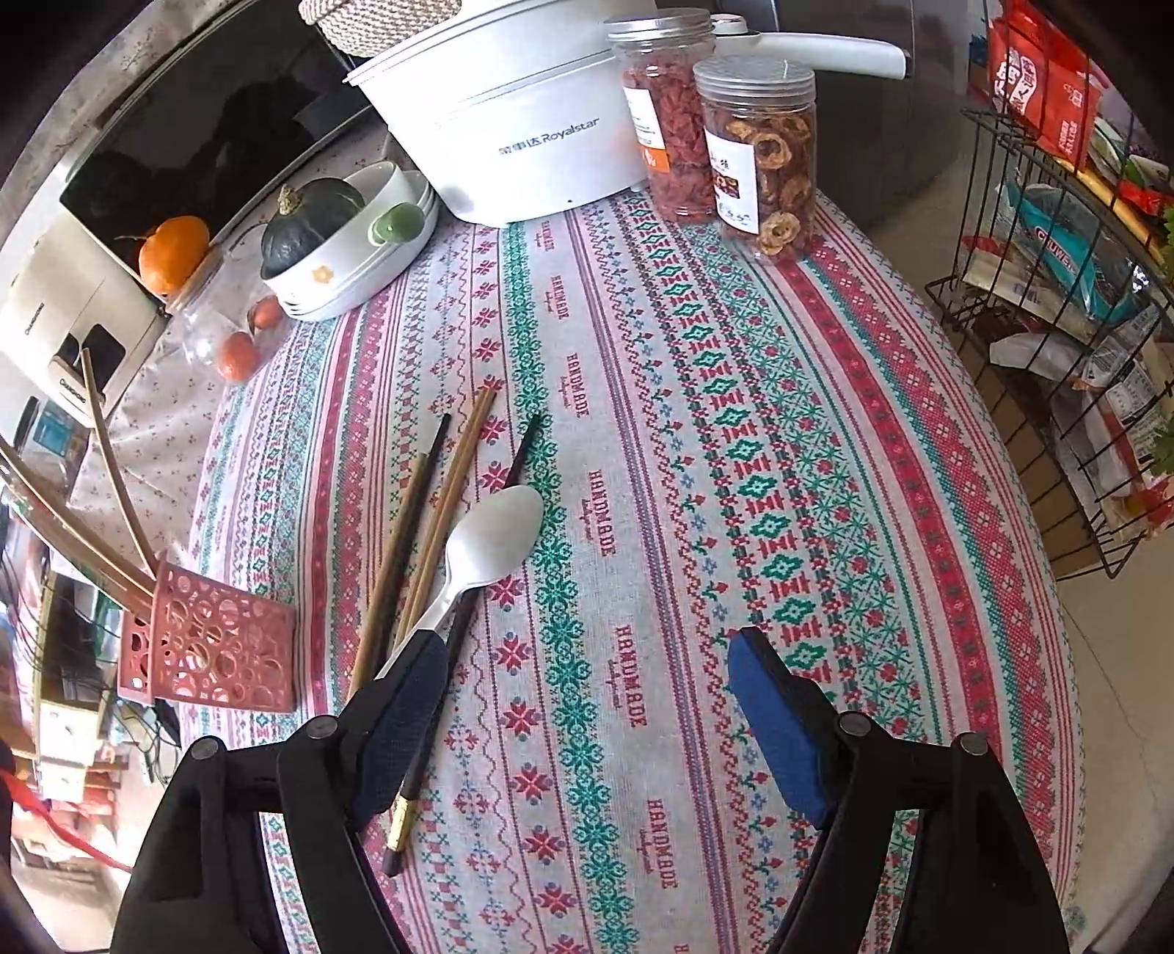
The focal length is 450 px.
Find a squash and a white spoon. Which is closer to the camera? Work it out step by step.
Squash: pixel (315, 210), depth ~ 24.0 cm
White spoon: pixel (495, 538), depth ~ 19.1 cm
Compare the depths: 19.1 < 24.0
Closer to the camera: white spoon
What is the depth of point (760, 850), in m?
0.126
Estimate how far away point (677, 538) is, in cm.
18.0
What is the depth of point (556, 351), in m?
0.233
